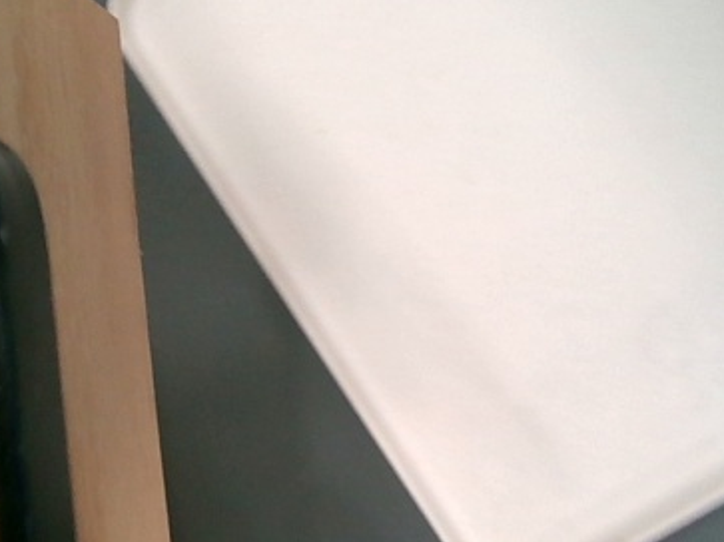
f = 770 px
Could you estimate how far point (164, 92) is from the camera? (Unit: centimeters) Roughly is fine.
Somewhere near 42 cm.
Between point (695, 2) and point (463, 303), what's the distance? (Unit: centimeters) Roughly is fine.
roughly 17 cm
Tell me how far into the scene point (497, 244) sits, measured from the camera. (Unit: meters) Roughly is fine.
It's 0.38 m away.
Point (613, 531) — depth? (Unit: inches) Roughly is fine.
Estimated at 14 in.
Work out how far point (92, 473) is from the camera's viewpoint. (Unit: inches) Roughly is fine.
Maybe 7 in.
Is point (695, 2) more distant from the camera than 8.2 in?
Yes.
